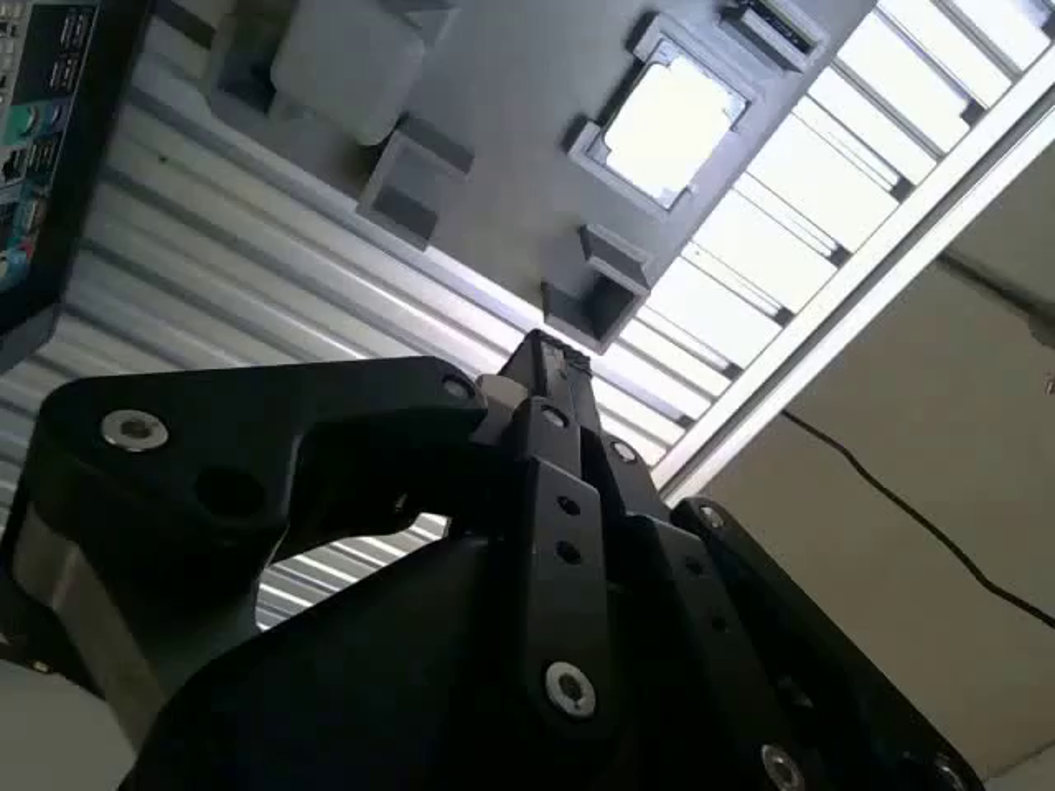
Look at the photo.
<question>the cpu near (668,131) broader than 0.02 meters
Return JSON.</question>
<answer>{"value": true}</answer>
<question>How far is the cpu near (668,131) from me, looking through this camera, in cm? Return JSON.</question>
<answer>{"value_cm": 27.3}</answer>
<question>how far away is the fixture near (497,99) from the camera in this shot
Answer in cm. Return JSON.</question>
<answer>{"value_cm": 27.9}</answer>
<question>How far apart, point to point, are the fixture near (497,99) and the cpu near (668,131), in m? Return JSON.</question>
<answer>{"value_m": 0.074}</answer>
